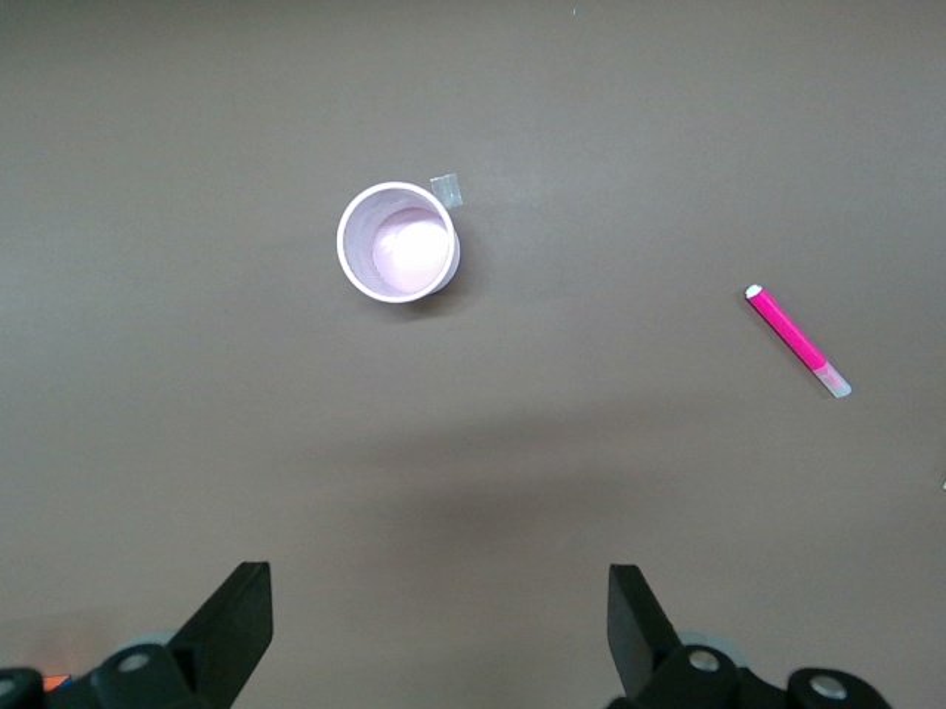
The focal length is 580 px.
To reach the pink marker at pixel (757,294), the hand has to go right.
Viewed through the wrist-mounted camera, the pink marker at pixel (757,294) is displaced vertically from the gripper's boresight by 91 millimeters up.
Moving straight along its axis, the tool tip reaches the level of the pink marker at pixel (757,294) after 353 millimeters.
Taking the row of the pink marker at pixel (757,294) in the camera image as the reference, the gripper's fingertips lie below it.
